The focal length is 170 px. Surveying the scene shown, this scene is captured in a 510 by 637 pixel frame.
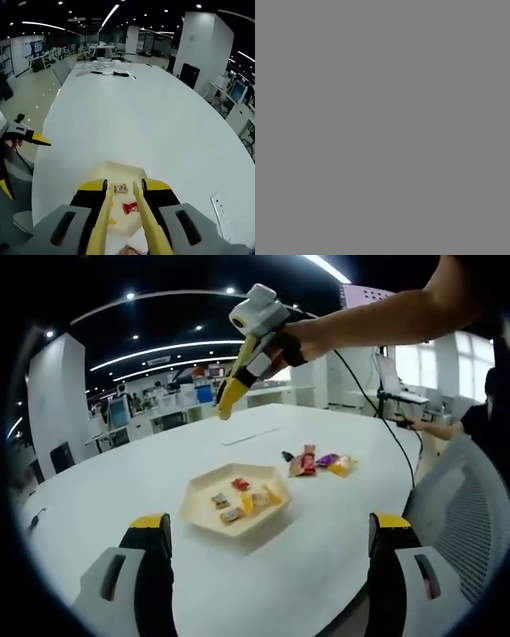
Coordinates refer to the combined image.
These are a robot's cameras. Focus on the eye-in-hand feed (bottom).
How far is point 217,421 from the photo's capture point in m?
1.019

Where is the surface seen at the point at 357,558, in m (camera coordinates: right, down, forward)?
(0.128, 0.159, 0.169)

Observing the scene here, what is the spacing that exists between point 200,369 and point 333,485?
6.914 m

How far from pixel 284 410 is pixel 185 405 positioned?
1.861 m

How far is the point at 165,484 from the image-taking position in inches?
15.36

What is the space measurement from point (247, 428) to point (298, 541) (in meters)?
0.634

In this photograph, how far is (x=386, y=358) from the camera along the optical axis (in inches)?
34.43

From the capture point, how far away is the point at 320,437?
60.7 centimetres

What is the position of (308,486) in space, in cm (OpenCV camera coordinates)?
(9.2, 8.9, 35.0)

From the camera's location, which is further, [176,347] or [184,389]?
[176,347]

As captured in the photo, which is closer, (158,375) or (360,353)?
(360,353)

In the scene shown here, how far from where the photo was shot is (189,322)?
10.449ft

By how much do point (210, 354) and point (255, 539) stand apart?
23.280ft

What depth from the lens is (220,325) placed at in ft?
12.541

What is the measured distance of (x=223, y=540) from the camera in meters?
0.231

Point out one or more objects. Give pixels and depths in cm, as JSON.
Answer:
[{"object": "cream hexagonal tray", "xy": [200, 502], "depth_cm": 31.5}]

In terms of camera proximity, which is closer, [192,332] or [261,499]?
[261,499]

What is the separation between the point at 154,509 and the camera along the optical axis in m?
0.296
